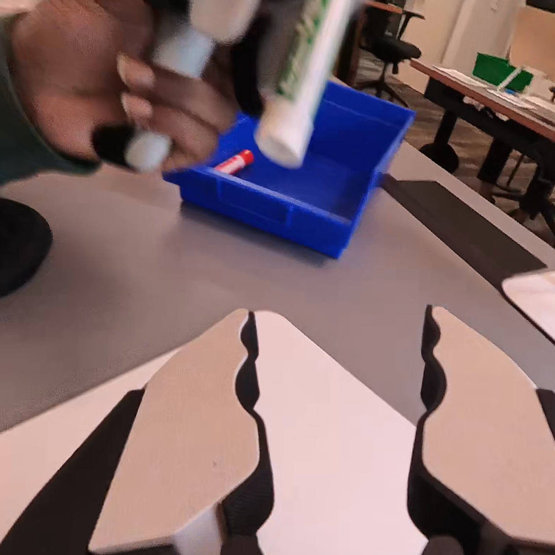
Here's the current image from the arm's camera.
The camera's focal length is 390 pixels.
camera range to the whiteboard at (329, 449): 236 millimeters
3D distance between the blue bin at (304, 208) and pixel (461, 334): 297 millimeters
measured distance pixel (398, 162) to the whiteboard at (329, 449): 596 millimeters
more distant of pixel (103, 189) / the blue bin at (304, 208): pixel (103, 189)
